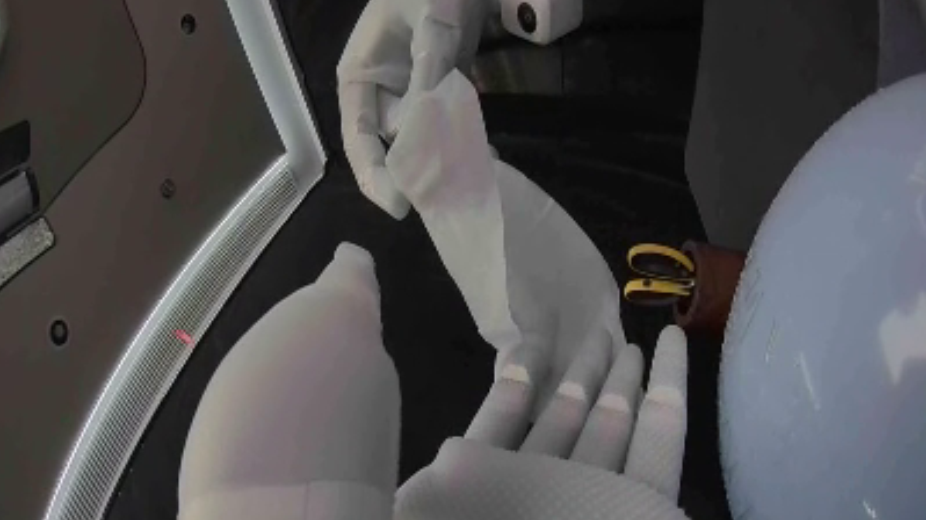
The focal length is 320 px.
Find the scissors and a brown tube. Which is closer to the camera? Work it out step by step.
Scissors: pixel (664, 275), depth ≈ 29.8 cm
Brown tube: pixel (715, 270), depth ≈ 25.6 cm
Comparison: 25.6 < 29.8
Closer to the camera: brown tube
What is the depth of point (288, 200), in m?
1.504
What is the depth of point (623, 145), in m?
0.916
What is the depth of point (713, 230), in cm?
38.3
